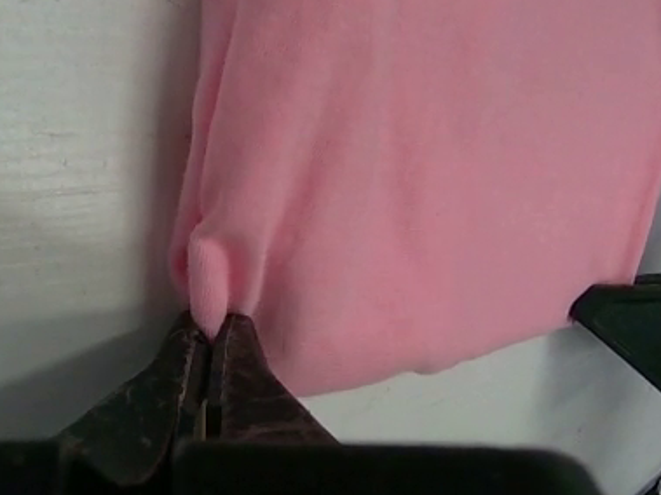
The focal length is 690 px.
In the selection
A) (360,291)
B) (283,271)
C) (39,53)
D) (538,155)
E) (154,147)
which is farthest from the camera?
(538,155)

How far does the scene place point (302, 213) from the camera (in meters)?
0.149

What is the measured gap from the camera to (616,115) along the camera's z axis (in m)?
0.261

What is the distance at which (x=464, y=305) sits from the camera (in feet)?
0.741

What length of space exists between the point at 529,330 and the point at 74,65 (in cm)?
20.7

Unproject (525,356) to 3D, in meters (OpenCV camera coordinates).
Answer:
(0.079, 0.045, 0.292)

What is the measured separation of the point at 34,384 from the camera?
0.125 meters

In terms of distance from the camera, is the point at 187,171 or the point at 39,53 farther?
the point at 187,171

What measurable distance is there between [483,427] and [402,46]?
17.9cm

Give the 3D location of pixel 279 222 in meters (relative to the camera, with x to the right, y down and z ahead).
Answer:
(-0.011, -0.005, 0.144)

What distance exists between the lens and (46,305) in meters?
0.122

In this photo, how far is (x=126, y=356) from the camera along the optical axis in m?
0.140

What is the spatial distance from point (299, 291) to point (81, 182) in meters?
0.056

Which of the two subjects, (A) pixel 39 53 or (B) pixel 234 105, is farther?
(B) pixel 234 105

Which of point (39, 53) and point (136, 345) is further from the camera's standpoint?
point (136, 345)

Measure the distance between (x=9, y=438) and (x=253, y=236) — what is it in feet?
0.207

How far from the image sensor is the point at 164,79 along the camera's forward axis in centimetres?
12.5

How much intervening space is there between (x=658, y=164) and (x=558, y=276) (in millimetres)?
68

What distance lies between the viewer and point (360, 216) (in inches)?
6.41

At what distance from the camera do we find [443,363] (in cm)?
22.4

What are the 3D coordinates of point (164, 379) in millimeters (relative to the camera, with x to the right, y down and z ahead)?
(-25, 20, 102)

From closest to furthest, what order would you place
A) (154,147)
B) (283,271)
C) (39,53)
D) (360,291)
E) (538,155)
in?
(39,53)
(154,147)
(283,271)
(360,291)
(538,155)

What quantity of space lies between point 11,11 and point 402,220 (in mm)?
109
